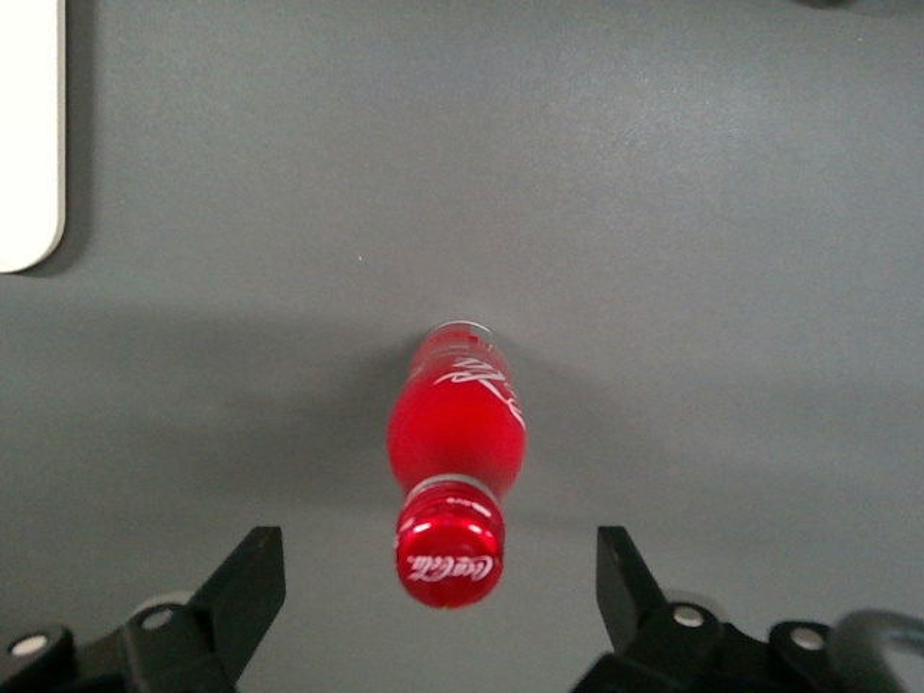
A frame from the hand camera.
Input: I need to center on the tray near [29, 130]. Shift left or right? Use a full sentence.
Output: With respect to the fingers, the tray near [29, 130] is located on the left.
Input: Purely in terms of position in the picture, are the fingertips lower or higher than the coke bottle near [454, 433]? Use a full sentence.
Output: In the picture, the fingertips appear lower than the coke bottle near [454, 433].
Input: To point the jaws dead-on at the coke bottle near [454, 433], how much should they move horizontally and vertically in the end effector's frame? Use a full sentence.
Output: To line the gripper up with the coke bottle near [454, 433], it should move 0.5 cm right and 2.4 cm up.
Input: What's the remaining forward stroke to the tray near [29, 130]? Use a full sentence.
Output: The fingertips would draw even with the tray near [29, 130] after a forward move of 14.1 cm.
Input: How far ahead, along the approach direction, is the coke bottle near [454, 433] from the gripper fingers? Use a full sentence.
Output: Only counting the approach direction, the coke bottle near [454, 433] is forward of the fingertip plane by 2.0 cm.
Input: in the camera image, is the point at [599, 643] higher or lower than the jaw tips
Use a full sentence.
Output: The point at [599, 643] is lower in the camera image.
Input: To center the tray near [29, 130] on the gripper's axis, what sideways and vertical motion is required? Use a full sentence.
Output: The alignment correction needed for the tray near [29, 130] in the gripper frame is 21.2 cm left and 14.5 cm up.
